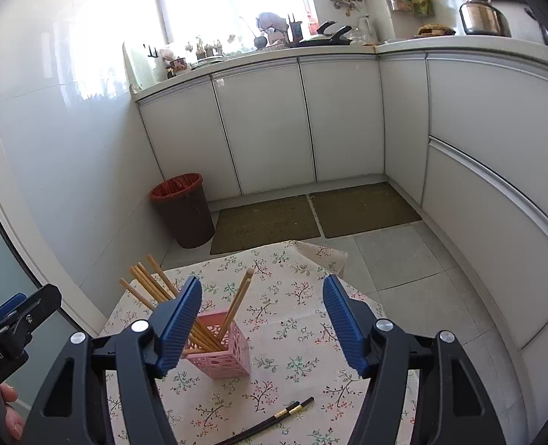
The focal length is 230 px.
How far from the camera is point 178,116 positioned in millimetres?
953

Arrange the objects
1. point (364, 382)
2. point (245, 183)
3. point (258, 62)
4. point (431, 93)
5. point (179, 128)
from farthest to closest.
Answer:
1. point (245, 183)
2. point (179, 128)
3. point (258, 62)
4. point (431, 93)
5. point (364, 382)

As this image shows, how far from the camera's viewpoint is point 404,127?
834 millimetres

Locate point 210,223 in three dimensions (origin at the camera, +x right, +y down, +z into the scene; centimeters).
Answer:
(-30.6, 0.3, 108.8)

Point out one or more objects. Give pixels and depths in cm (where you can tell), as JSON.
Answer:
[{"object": "red liner", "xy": [173, 189]}, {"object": "floral tablecloth", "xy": [297, 331], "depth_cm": 36.9}, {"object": "pink perforated holder", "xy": [219, 353], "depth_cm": 25.4}]

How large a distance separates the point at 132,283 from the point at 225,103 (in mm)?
843

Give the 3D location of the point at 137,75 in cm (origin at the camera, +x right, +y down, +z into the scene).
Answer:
(-67.2, -73.8, 82.3)

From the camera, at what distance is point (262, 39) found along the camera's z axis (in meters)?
1.193

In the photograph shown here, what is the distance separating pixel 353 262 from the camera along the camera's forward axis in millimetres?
818

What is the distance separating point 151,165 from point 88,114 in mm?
469

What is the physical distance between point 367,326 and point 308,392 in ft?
0.946

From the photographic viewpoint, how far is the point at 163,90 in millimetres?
867

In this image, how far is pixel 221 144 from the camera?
1.053 m

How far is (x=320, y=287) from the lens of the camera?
0.447 m

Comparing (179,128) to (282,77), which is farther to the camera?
(179,128)

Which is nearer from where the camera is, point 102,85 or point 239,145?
point 102,85

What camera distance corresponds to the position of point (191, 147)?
41.33 inches

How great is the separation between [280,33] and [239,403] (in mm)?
1681
